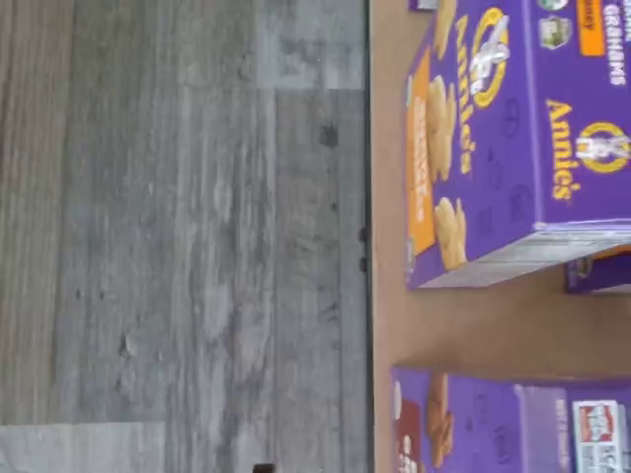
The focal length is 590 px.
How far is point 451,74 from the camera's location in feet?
0.861

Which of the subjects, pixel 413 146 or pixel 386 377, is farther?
pixel 386 377

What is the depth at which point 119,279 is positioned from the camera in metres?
0.429

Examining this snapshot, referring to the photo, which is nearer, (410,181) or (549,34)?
(549,34)

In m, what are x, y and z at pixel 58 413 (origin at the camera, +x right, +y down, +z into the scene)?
(-0.182, 0.114, 0.411)

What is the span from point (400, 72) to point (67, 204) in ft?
0.839

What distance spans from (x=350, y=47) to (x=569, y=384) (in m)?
0.363

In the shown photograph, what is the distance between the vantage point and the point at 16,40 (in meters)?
0.454

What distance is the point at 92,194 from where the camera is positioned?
438 mm

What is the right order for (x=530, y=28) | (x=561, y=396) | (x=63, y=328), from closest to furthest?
(x=561, y=396)
(x=530, y=28)
(x=63, y=328)

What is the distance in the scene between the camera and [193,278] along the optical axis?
43.2cm

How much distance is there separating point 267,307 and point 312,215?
77 millimetres

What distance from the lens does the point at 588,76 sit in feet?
0.600

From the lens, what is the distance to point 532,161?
18.1cm

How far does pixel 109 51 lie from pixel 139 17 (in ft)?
0.118

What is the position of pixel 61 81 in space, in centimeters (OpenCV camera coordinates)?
(-19.8, -12.5, 45.1)

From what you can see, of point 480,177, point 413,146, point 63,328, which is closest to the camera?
point 480,177

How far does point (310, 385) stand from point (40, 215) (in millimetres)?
230

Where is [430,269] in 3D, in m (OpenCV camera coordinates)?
(0.055, 0.012, 0.307)

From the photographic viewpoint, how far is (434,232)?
0.962ft

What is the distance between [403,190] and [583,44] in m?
0.203

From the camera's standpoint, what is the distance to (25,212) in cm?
43.3

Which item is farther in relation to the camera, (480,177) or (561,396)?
(480,177)
